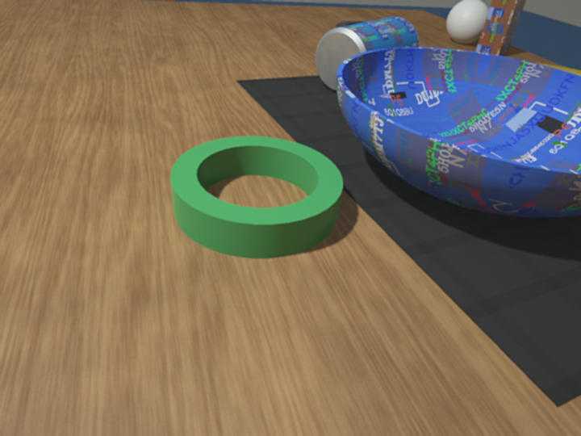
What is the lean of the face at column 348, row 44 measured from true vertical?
roughly 0 deg
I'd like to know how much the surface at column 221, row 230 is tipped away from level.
roughly 90 deg
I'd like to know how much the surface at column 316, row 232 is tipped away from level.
roughly 90 deg
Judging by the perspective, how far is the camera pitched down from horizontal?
roughly 36 deg
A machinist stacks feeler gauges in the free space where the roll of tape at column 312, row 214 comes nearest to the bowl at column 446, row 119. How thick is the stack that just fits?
roughly 2.3 cm
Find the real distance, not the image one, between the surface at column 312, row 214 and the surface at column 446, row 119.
roughly 22.5 cm
